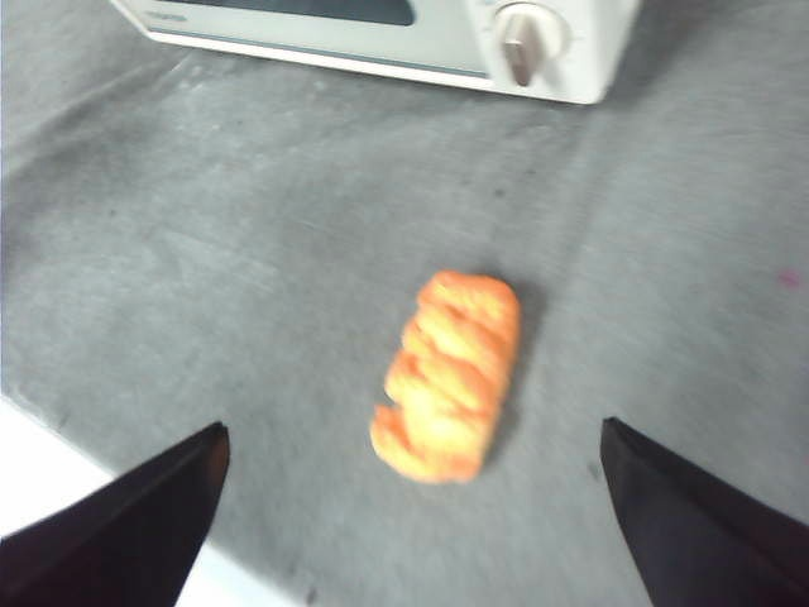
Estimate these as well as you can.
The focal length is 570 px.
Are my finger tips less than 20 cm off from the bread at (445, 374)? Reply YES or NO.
YES
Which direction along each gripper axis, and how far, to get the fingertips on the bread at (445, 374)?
right by 1.5 cm, down by 6.3 cm, forward by 14.3 cm
